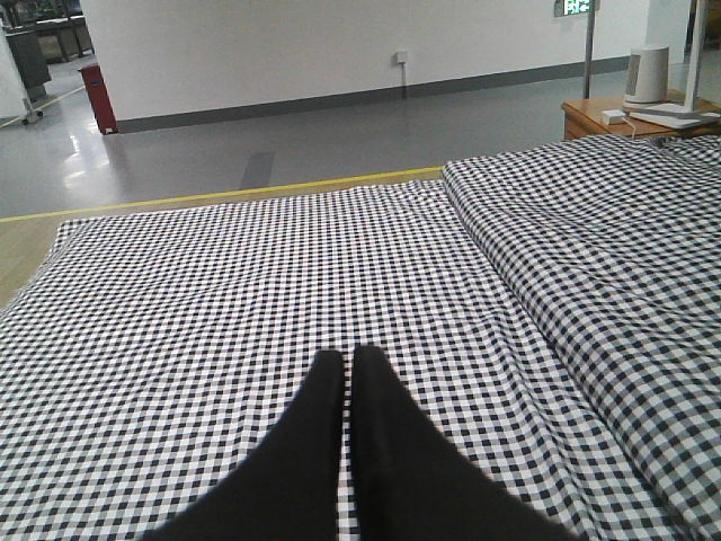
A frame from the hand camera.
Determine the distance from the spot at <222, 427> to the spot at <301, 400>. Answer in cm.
72.0 cm
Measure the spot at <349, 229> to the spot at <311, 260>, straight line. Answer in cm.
16.0 cm
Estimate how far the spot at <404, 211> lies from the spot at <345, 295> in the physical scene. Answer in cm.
38.9 cm
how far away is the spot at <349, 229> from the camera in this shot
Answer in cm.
128.5 cm
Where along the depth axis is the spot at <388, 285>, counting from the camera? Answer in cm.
103.8 cm
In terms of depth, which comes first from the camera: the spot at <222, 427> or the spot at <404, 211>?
The spot at <222, 427>
